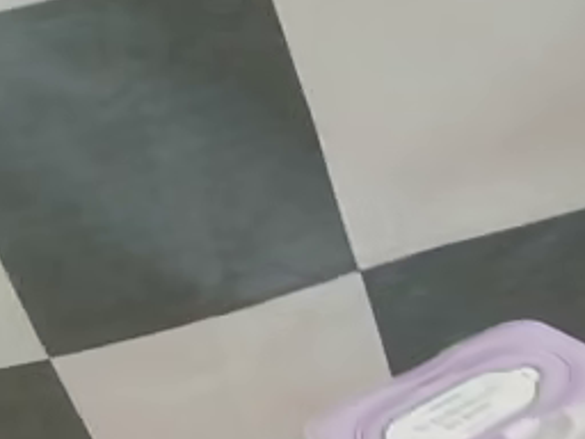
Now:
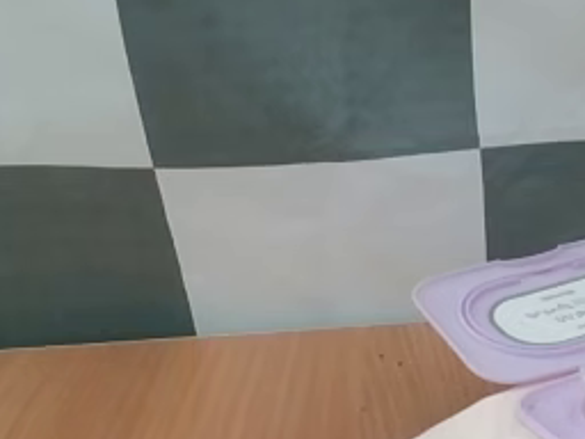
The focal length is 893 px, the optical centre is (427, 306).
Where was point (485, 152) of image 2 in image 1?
[366, 273]
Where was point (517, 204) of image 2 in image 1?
[409, 315]
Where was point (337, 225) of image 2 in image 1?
[239, 373]
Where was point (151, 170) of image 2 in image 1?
[48, 361]
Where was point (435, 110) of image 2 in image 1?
[308, 246]
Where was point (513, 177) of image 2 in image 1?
[398, 290]
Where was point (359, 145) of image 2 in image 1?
[243, 293]
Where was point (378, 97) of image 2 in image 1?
[250, 245]
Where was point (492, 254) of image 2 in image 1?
[392, 370]
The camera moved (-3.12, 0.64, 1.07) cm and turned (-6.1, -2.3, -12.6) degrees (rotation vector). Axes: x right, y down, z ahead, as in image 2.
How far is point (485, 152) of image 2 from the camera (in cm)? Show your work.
Match in image 1: (366, 273)
Lens distortion: small
Corrected for the turn = (366, 273) rotated by (6.1, 2.3, 12.6) degrees = (420, 169)
Disparity in x = 420 - 485 = -65 px
Pixels from centre = 420 - 427 = -7 px
Depth = (focal length · move right - pixels from centre · move ahead) / disparity = (893 · (-3.12) - (-7) · 1.07) / (-65) = (-2786.16 - (-7.49)) / (-65) = -2778.67 / (-65) = 42.7 cm
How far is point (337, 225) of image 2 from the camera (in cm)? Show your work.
Match in image 1: (239, 373)
Lens distortion: small
Corrected for the turn = (239, 373) rotated by (6.1, 2.3, 12.6) degrees = (276, 240)
Disparity in x = 276 - 337 = -61 px
Pixels from centre = 276 - 427 = -151 px
Depth = (focal length · move right - pixels from centre · move ahead) / disparity = (893 · (-3.12) - (-151) · 1.07) / (-61) = (-2786.16 - (-161.57)) / (-61) = -2624.59 / (-61) = 43.0 cm
